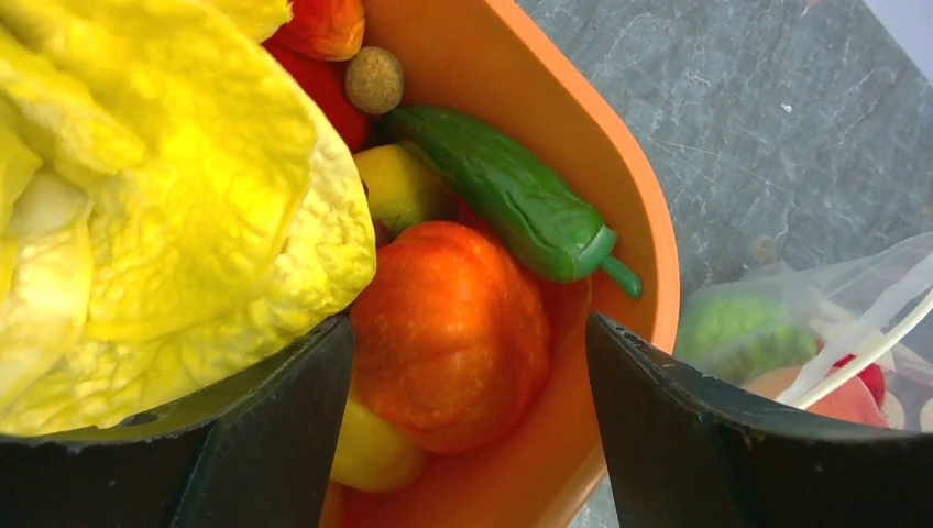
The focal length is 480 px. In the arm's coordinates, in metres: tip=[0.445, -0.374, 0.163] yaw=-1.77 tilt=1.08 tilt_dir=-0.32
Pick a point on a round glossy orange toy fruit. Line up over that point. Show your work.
Round glossy orange toy fruit: at (451, 330)
Going straight down, the gripper lands at: (467, 324)
Gap right in the image ~ -0.005 m
Gap up in the image ~ -0.002 m
Image right, in the arm's axes = (cos(yaw), sin(yaw)) = (cos(-1.77), sin(-1.77)) = (-0.198, -0.980)
Image up, in the arm's axes = (-sin(yaw), cos(yaw)) = (0.980, -0.198)
Move = gap right * image right + gap up * image up = -0.005 * (-0.198, -0.980) + (-0.002) * (0.980, -0.198) = (-0.001, 0.005) m
Goal = tip + move = (0.445, -0.374) + (-0.001, 0.005) = (0.444, -0.369) m
Distance to move = sqrt((-0.001)**2 + 0.005**2) = 0.005 m
Lined up already (within 0.02 m)? 0.005 < 0.02, so yes
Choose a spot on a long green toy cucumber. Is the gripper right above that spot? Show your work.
Long green toy cucumber: at (512, 198)
Going straight down, the gripper lands at: (467, 324)
Gap right in the image ~ 0.017 m
Gap up in the image ~ 0.043 m
Image right, in the arm's axes = (cos(yaw), sin(yaw)) = (cos(-1.77), sin(-1.77)) = (-0.198, -0.980)
Image up, in the arm's axes = (-sin(yaw), cos(yaw)) = (0.980, -0.198)
Move = gap right * image right + gap up * image up = 0.017 * (-0.198, -0.980) + 0.043 * (0.980, -0.198) = (0.039, -0.025) m
Goal = tip + move = (0.445, -0.374) + (0.039, -0.025) = (0.484, -0.399) m
Distance to move = sqrt(0.039**2 + (-0.025)**2) = 0.046 m
Lined up (within 0.02 m)? 0.046 >= 0.02, so no
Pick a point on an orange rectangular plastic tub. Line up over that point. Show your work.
Orange rectangular plastic tub: at (616, 187)
Going straight down, the gripper lands at: (467, 324)
Gap right in the image ~ 0.048 m
Gap up in the image ~ 0.044 m
Image right, in the arm's axes = (cos(yaw), sin(yaw)) = (cos(-1.77), sin(-1.77)) = (-0.198, -0.980)
Image up, in the arm's axes = (-sin(yaw), cos(yaw)) = (0.980, -0.198)
Move = gap right * image right + gap up * image up = 0.048 * (-0.198, -0.980) + 0.044 * (0.980, -0.198) = (0.034, -0.056) m
Goal = tip + move = (0.445, -0.374) + (0.034, -0.056) = (0.479, -0.430) m
Distance to move = sqrt(0.034**2 + (-0.056)**2) = 0.066 m
Lined up already (within 0.02 m)? 0.066 >= 0.02, so no
